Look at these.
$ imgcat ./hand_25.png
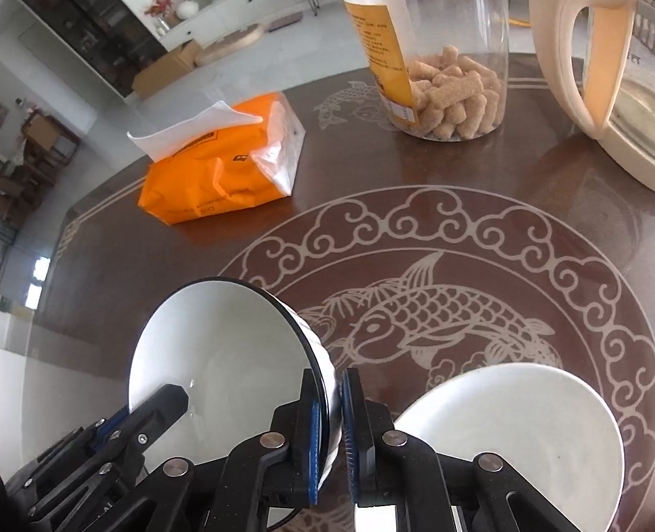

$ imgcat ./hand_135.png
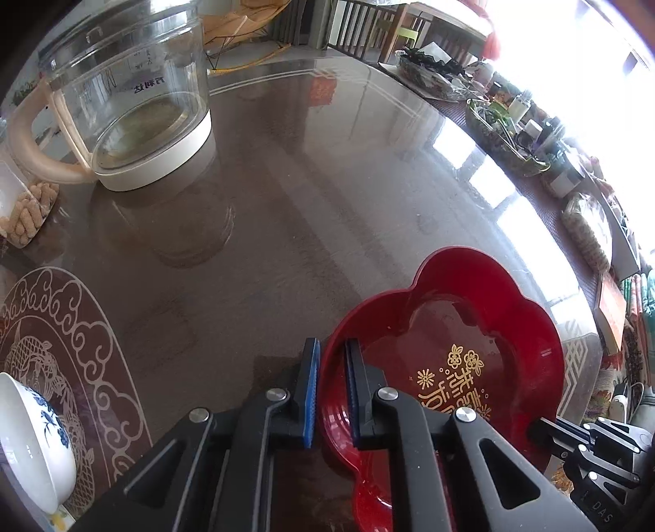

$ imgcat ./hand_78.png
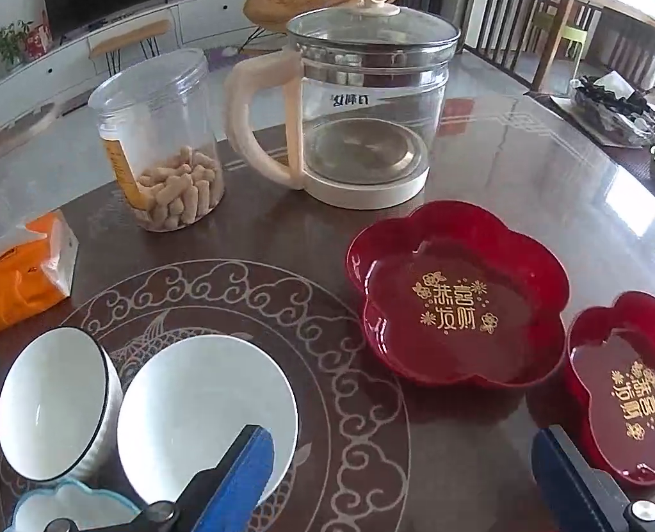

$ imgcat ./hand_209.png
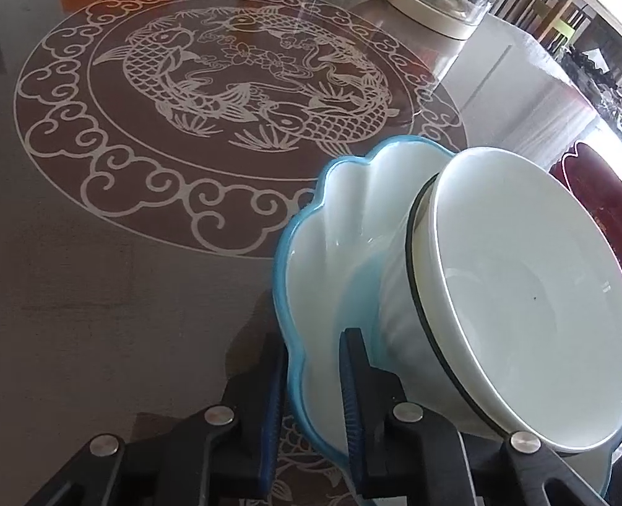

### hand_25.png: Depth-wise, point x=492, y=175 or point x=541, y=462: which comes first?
Point x=541, y=462.

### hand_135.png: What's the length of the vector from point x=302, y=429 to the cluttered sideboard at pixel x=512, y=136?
634 millimetres.

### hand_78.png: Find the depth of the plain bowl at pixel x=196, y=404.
229 millimetres.

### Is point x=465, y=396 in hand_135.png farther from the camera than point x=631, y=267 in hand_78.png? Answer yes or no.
No.

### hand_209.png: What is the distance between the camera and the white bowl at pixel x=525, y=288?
140 millimetres.

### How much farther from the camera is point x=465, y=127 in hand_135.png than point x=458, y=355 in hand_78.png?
145 millimetres.

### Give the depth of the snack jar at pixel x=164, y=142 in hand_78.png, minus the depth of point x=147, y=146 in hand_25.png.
89 millimetres.

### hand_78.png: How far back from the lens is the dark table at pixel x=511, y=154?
455 millimetres.

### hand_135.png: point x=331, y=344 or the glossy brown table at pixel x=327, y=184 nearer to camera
Point x=331, y=344.

